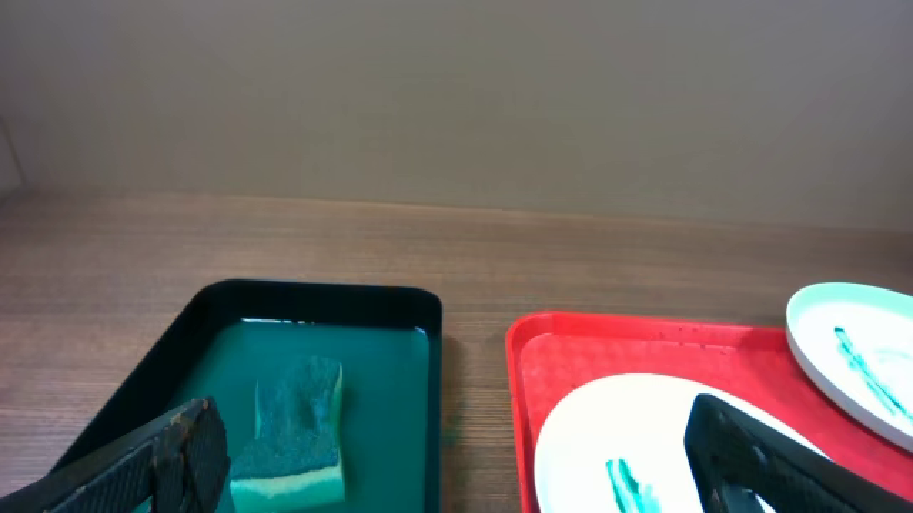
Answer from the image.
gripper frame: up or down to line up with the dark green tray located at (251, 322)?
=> down
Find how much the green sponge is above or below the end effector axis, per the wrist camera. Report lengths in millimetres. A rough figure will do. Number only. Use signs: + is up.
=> -131
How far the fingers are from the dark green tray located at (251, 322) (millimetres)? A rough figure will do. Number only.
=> 329
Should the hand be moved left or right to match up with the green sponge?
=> left
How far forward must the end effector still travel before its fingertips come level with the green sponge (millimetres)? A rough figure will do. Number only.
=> 96
